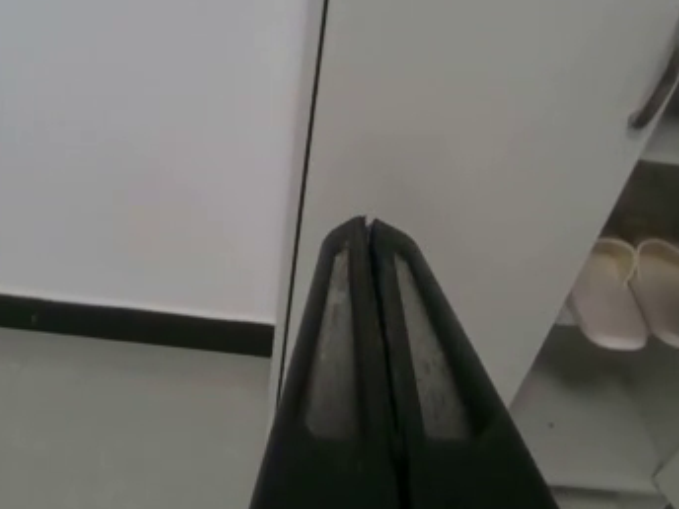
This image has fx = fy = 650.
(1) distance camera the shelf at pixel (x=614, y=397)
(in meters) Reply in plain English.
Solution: In this image, the depth of the shelf at pixel (x=614, y=397) is roughly 0.883 m.
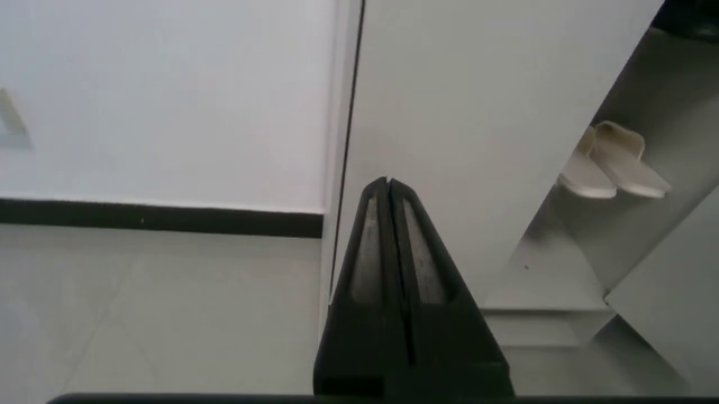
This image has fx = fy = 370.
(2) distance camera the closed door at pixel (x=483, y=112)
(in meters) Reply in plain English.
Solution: In this image, the depth of the closed door at pixel (x=483, y=112) is roughly 0.336 m.
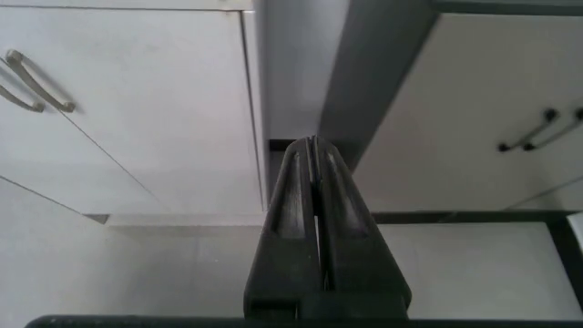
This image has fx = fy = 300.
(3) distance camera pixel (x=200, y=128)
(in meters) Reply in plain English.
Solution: In this image, the depth of pixel (x=200, y=128) is roughly 0.521 m.
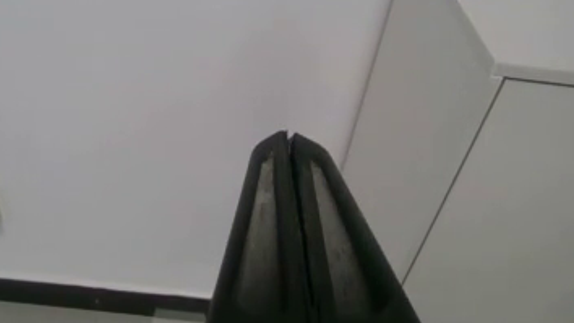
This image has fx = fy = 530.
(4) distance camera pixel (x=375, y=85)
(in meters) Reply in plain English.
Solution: In this image, the depth of pixel (x=375, y=85) is roughly 0.624 m.
